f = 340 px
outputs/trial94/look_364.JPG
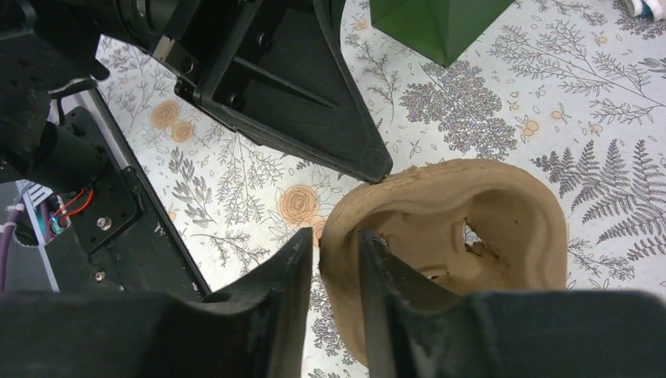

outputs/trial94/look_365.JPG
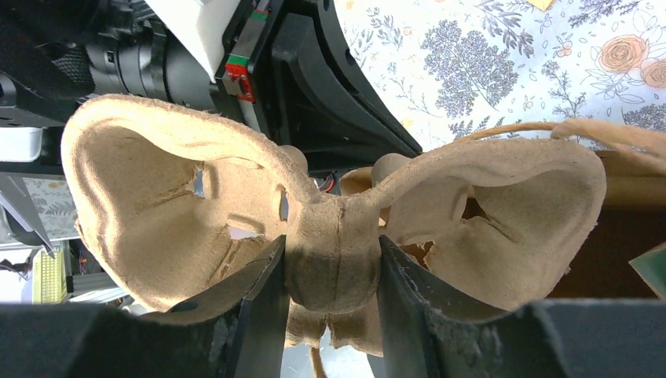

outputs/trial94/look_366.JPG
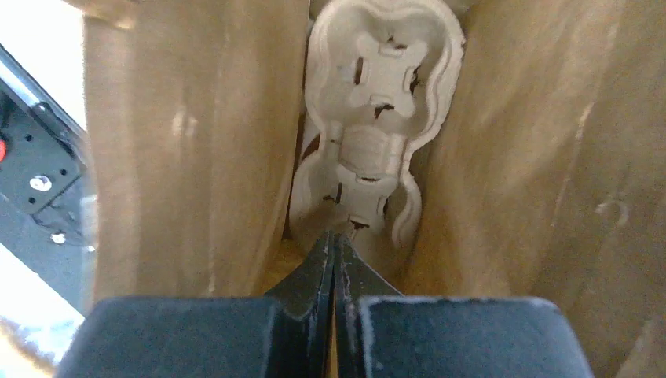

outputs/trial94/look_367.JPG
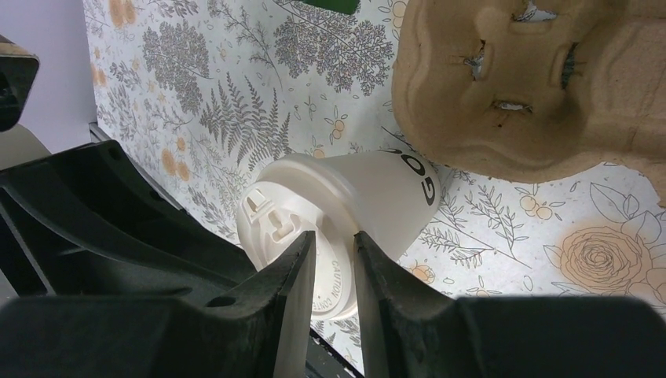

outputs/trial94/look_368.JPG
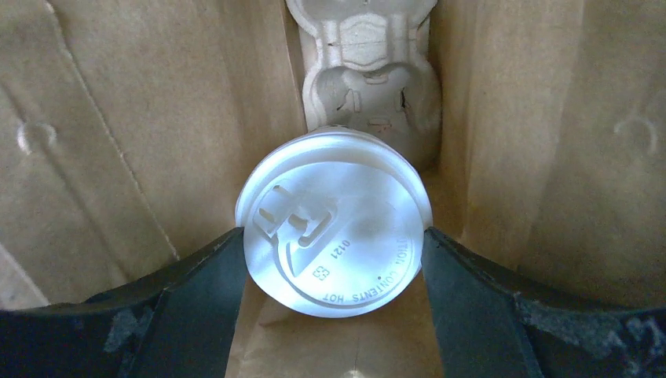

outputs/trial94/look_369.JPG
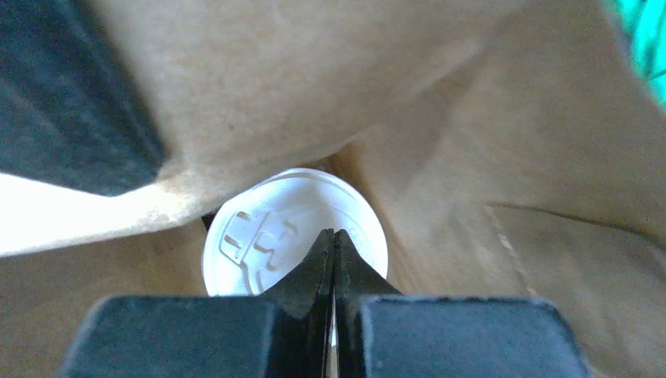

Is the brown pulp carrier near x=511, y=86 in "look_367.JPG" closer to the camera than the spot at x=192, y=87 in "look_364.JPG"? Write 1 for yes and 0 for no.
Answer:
0
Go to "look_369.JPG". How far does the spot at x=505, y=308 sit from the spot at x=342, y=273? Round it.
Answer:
About 0.06 m.
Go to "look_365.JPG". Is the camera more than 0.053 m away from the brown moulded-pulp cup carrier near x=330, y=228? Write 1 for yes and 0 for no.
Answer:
1
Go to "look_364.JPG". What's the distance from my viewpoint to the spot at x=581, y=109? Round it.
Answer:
About 0.31 m.
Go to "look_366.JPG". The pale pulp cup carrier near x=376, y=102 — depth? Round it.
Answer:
About 0.18 m.
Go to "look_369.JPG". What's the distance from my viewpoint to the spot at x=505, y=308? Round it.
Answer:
About 0.03 m.
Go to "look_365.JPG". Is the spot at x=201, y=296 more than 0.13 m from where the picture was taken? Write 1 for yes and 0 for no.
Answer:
0
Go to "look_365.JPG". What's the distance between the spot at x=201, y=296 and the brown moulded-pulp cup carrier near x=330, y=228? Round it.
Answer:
About 0.05 m.
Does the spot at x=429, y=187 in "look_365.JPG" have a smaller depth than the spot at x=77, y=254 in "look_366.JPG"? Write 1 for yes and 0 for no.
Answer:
1
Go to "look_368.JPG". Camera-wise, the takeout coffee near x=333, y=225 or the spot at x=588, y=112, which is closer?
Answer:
The spot at x=588, y=112.
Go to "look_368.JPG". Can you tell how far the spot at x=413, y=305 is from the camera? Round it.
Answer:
About 0.16 m.
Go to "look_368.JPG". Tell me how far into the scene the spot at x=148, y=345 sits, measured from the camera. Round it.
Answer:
About 0.06 m.
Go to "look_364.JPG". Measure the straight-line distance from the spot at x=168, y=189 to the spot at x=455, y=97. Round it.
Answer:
About 0.32 m.
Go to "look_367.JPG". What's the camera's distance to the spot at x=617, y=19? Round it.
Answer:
About 0.13 m.
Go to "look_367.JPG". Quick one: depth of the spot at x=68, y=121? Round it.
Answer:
About 0.63 m.
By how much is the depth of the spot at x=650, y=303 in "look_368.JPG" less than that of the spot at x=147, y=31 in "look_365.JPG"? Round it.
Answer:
0.08 m.
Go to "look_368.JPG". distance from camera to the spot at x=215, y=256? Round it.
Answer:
About 0.11 m.
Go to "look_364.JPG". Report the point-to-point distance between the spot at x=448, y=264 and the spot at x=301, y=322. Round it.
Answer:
About 0.11 m.
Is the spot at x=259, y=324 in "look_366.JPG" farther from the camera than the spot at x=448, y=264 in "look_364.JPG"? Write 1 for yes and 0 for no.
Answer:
0
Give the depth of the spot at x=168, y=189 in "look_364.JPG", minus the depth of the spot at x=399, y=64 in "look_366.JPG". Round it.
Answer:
0.20 m.
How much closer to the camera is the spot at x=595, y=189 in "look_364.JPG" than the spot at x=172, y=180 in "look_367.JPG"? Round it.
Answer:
0.22 m.
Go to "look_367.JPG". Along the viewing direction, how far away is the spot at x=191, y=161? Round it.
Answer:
About 0.45 m.
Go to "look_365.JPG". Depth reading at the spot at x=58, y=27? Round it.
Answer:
About 0.13 m.
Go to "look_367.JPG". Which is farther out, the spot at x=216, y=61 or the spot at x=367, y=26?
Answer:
The spot at x=216, y=61.
